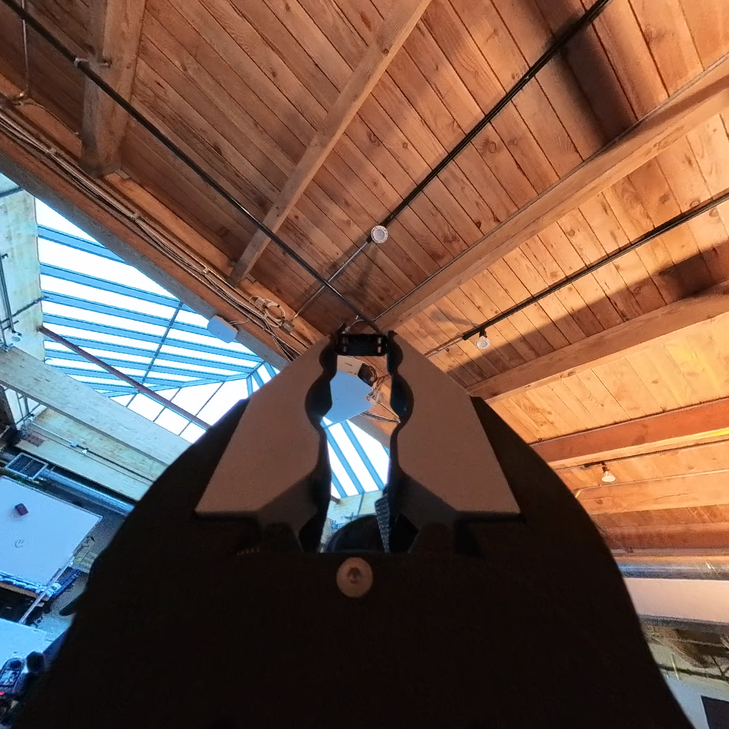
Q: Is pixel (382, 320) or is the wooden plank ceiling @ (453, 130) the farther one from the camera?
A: pixel (382, 320)
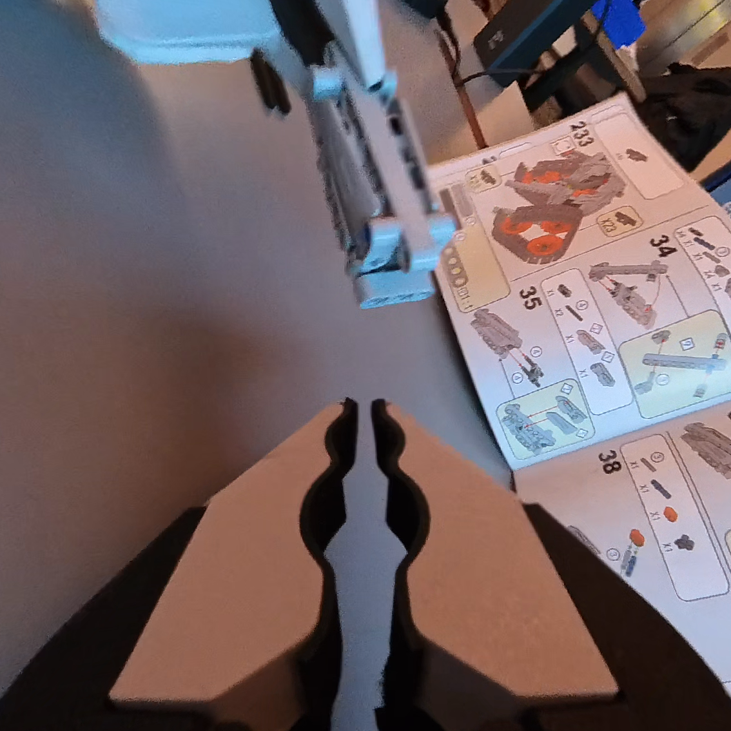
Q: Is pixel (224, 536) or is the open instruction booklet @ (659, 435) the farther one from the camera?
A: the open instruction booklet @ (659, 435)
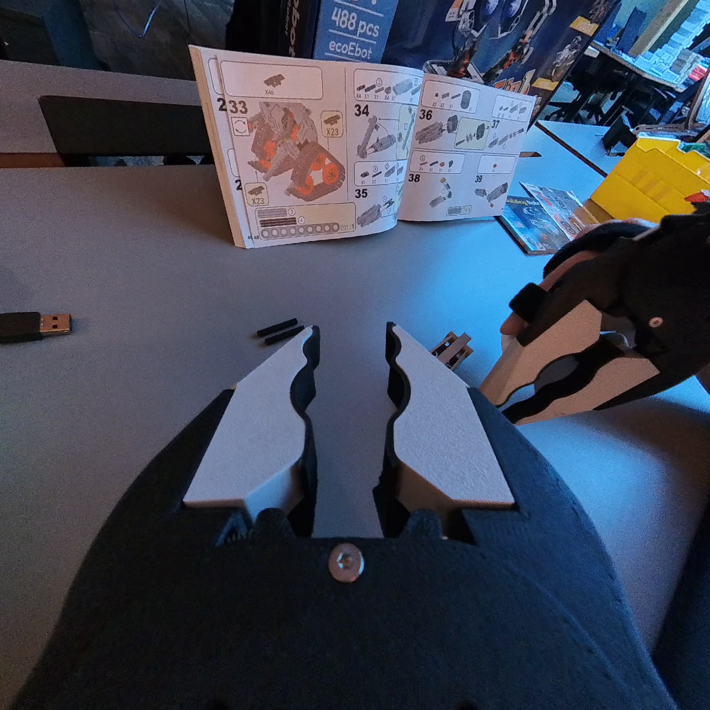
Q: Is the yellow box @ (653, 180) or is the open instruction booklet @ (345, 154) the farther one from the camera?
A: the yellow box
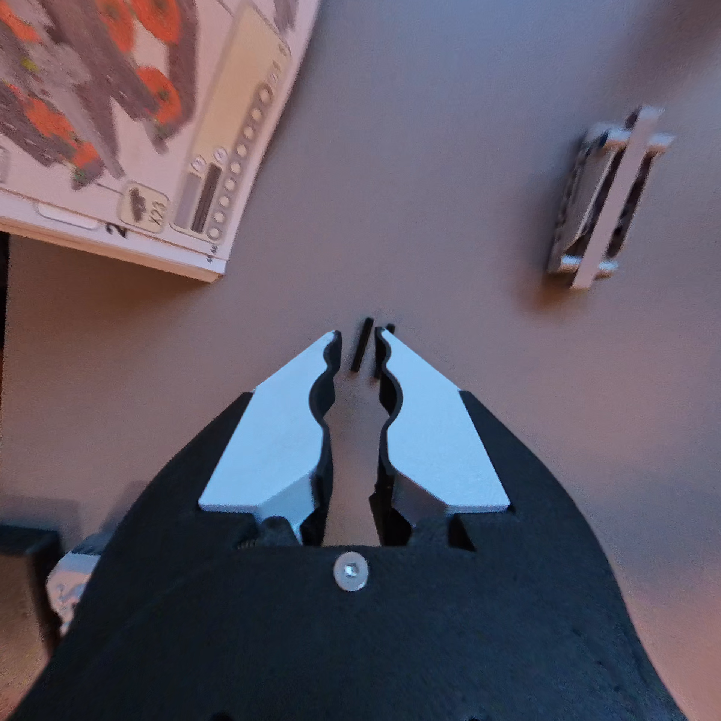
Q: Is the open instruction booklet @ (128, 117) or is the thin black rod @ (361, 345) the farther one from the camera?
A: the thin black rod
